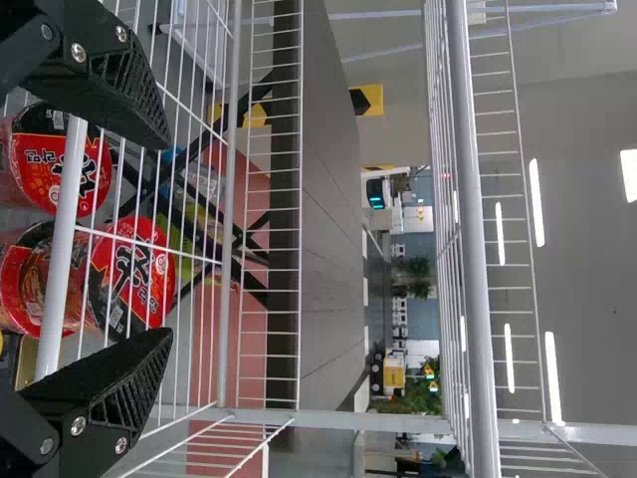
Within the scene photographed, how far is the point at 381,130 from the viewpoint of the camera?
6.103 ft

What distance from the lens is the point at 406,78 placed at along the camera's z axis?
1616 millimetres

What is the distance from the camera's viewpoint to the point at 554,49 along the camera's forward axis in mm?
1460
